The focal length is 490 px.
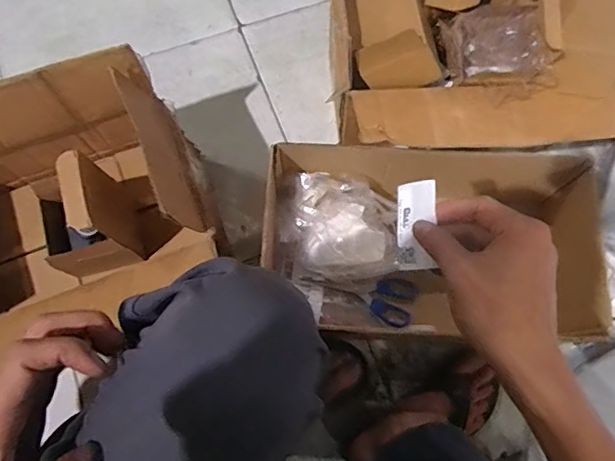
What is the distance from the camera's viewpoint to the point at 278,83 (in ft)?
2.74

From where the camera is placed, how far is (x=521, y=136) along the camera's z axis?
0.60 metres

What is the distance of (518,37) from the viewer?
2.071 feet

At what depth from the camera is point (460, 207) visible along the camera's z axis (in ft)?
1.12

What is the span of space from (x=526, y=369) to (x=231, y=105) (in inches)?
26.36

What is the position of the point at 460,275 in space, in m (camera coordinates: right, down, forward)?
(0.096, 0.029, 0.303)

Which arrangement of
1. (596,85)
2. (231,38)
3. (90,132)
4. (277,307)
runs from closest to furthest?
1. (277,307)
2. (596,85)
3. (90,132)
4. (231,38)

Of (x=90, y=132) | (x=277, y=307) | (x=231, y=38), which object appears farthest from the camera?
(x=231, y=38)

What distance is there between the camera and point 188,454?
0.771 ft

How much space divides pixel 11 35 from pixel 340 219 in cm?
66.4

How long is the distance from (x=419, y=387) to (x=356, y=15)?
1.660 feet

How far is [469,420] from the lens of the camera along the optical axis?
64.7 centimetres

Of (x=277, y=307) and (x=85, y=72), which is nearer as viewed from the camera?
(x=277, y=307)

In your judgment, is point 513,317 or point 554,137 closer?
point 513,317

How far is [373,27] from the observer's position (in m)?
0.60

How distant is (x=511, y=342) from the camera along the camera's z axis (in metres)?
0.27

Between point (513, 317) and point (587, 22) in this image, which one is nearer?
point (513, 317)

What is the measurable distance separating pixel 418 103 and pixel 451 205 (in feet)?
1.05

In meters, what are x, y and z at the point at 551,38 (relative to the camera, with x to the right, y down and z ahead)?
(0.281, -0.222, 0.544)

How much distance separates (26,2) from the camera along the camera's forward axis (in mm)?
877

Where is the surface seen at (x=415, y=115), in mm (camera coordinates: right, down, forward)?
(139, -147, 619)

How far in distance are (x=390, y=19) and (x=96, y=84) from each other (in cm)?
35.9

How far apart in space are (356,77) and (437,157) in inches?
5.78
